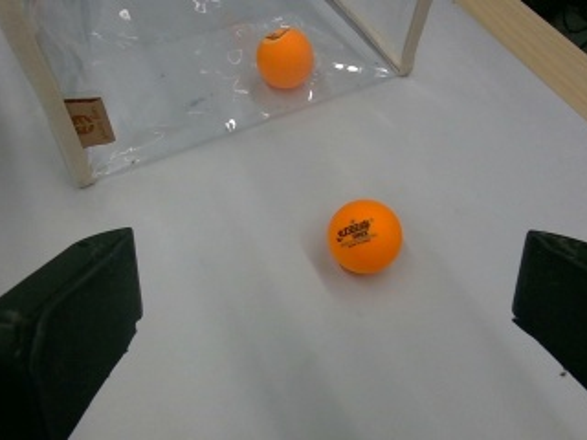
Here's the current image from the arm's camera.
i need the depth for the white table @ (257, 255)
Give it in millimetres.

around 227 mm

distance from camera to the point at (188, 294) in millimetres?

around 214 mm

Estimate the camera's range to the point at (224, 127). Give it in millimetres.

around 270 mm

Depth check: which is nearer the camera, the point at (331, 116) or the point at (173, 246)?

the point at (173, 246)

